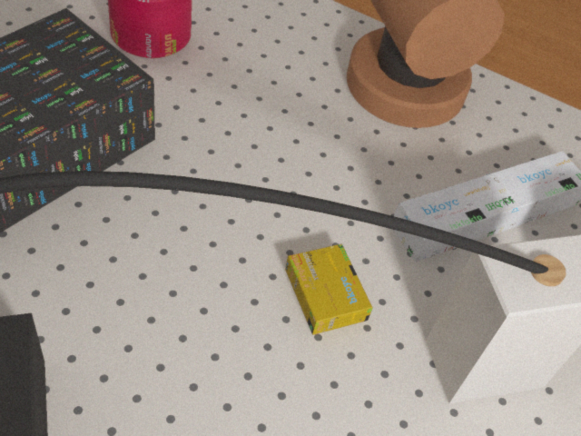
* **the spot at (142, 75) rearward offset from the spot at (191, 411):** 11 cm.
* **distance camera to the spot at (10, 297):** 64 cm.
* **extra camera distance the spot at (507, 104) compared to the spot at (580, 377):** 21 cm.
